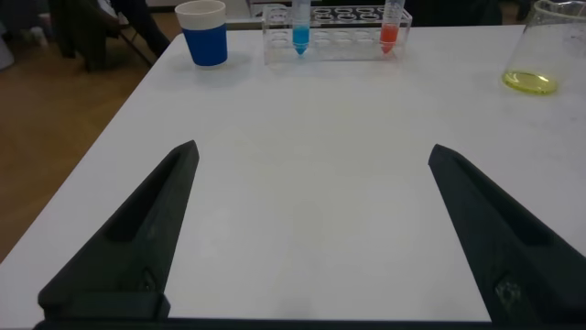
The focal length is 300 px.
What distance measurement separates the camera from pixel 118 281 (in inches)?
2.89

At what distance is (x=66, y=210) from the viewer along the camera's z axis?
28.5 centimetres

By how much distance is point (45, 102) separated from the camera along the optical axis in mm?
1822

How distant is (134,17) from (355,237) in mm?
2037

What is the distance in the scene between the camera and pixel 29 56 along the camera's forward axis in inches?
91.65

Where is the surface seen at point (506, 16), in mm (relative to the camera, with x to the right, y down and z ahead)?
(2057, -1387, 2748)

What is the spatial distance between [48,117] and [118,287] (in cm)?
213.8

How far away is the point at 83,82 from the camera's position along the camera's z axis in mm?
2004

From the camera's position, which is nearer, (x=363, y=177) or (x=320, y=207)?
(x=320, y=207)

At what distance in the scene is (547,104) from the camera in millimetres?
401

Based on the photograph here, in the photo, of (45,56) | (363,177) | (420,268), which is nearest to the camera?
(420,268)

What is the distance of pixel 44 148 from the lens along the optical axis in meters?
1.498

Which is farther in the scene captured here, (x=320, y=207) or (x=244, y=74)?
(x=244, y=74)

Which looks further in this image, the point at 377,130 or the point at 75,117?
the point at 75,117

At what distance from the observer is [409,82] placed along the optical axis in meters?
0.455

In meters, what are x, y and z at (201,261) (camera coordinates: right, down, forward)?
(-0.071, 0.081, 0.244)

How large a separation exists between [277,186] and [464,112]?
278 millimetres

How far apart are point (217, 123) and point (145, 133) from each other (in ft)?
0.297

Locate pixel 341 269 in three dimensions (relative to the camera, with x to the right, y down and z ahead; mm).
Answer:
(43, 84, 237)

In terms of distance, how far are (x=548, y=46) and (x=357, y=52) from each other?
0.839 ft

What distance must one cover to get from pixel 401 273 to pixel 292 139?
0.190 m

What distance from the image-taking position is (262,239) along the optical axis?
258mm

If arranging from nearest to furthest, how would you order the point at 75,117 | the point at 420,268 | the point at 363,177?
the point at 420,268 → the point at 363,177 → the point at 75,117
